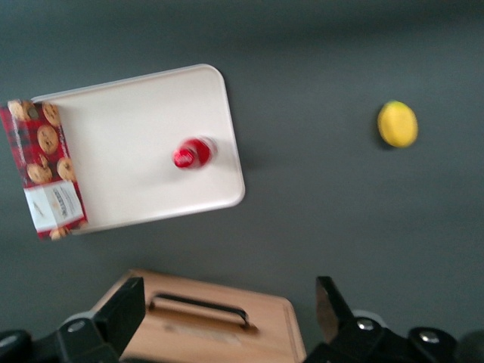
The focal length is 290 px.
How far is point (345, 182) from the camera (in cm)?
56.8
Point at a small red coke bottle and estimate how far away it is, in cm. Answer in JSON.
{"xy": [193, 153], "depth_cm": 43.6}
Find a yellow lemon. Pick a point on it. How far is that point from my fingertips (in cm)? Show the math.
Where the fingertips would meet: pixel (227, 282), depth ≈ 15.5 cm
Yellow lemon: pixel (397, 123), depth ≈ 49.7 cm
Forward = object depth - fingertip depth = 49.7 - 15.5 = 34.2 cm
Right of the fingertips ≈ 27.1 cm
Down from the fingertips ≈ -15.3 cm
Straight-line distance = √(forward² + right² + down²) = √(34.2² + 27.1² + (-15.3)²) = 46.2 cm
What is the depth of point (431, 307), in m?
0.619
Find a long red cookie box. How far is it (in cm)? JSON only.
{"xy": [44, 170], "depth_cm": 48.1}
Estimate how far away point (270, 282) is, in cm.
60.3
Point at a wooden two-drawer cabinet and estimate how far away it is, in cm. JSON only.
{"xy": [204, 324], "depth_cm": 43.8}
